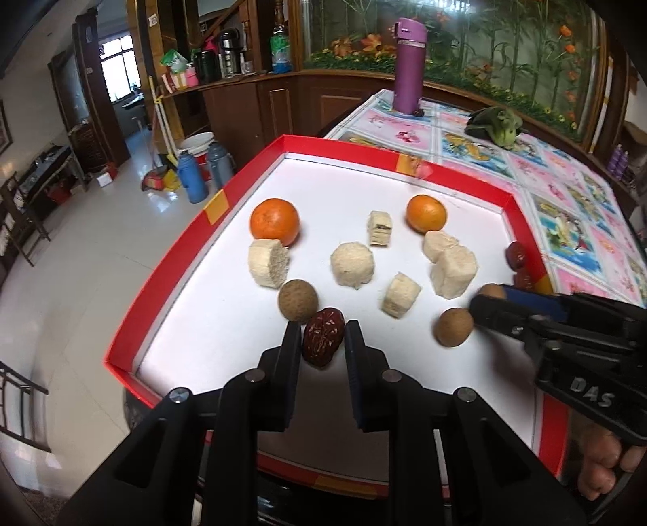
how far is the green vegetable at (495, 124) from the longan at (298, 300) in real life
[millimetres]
approximately 481 mm
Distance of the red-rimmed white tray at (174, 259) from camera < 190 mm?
yep
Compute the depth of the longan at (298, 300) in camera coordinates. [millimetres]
approximately 124 mm
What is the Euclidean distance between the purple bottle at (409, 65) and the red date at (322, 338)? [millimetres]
approximately 515 mm
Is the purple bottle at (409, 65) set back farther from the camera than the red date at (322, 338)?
yep
